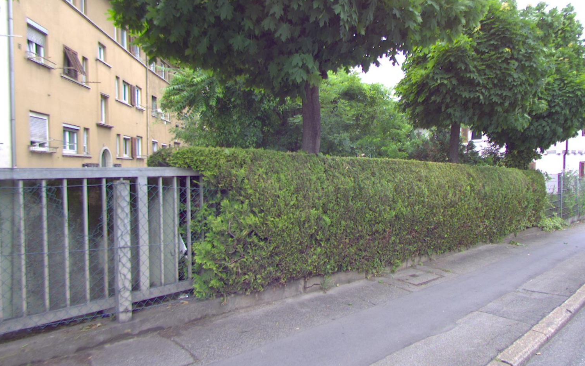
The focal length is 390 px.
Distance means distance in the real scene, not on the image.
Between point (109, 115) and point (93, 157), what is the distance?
2.72 metres

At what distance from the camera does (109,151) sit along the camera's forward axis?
19.0 m

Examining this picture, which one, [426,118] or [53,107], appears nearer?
[426,118]

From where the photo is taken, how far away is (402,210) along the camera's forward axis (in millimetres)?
5594

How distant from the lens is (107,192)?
10.3ft

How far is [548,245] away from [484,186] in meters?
2.30

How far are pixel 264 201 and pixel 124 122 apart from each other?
19931mm

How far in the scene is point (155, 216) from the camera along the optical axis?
135 inches

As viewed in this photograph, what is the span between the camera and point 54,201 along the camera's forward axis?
295cm

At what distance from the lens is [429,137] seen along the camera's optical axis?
13.0 m

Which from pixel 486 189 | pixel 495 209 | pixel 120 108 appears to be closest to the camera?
pixel 486 189

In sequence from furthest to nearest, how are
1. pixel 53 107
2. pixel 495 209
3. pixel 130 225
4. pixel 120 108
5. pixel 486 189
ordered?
pixel 120 108, pixel 53 107, pixel 495 209, pixel 486 189, pixel 130 225

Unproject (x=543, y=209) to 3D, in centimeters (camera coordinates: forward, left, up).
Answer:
(1064, -680, -69)

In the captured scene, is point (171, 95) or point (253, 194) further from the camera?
point (171, 95)

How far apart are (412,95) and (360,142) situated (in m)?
4.72

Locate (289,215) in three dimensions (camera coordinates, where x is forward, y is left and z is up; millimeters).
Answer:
(4086, 34, -325)

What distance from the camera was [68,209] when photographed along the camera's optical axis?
9.60 feet

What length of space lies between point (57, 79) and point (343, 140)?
11024 millimetres

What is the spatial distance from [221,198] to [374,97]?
32.2 feet

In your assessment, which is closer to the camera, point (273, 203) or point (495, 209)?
point (273, 203)

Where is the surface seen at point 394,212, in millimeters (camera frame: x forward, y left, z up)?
(5434, -1420, -400)

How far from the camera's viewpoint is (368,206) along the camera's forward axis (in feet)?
16.7

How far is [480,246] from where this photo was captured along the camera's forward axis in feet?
25.9
